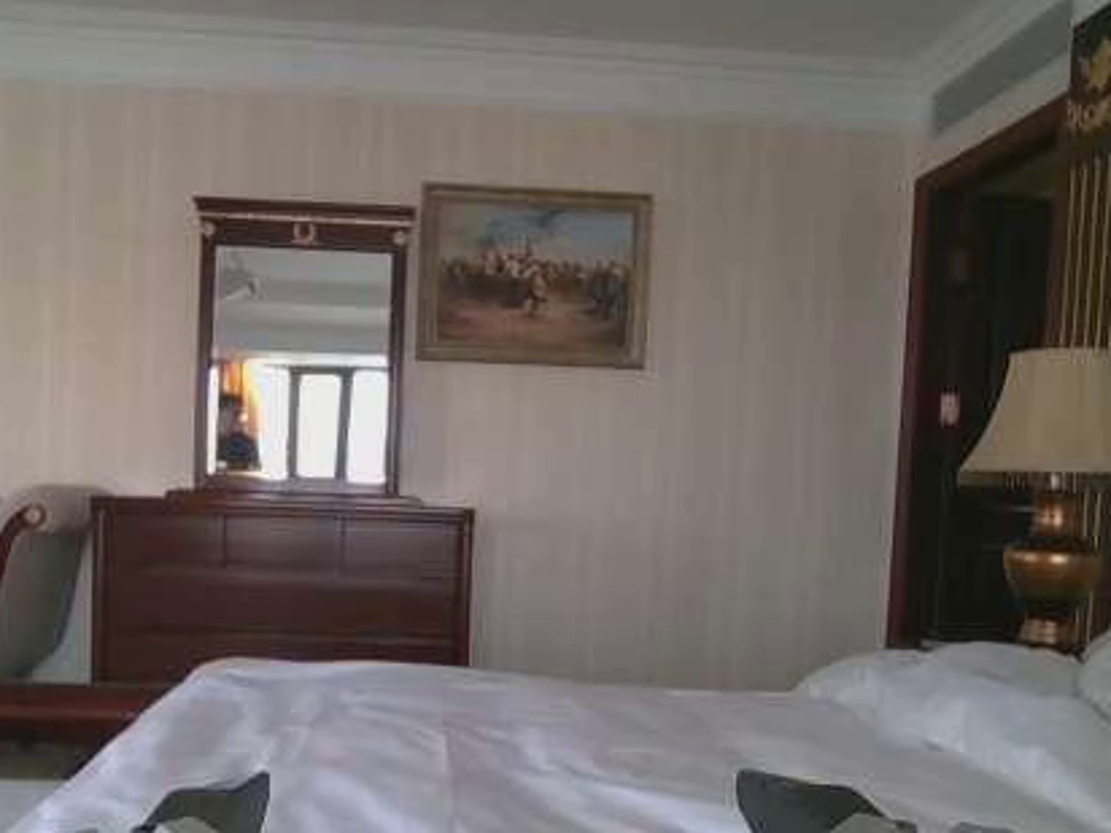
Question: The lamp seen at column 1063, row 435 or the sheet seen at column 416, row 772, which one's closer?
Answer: The sheet

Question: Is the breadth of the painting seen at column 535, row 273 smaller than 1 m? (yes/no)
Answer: Yes

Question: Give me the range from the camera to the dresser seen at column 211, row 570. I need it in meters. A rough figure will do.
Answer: Around 3.2 m

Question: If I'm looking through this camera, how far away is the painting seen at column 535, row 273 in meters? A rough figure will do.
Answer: Around 3.7 m

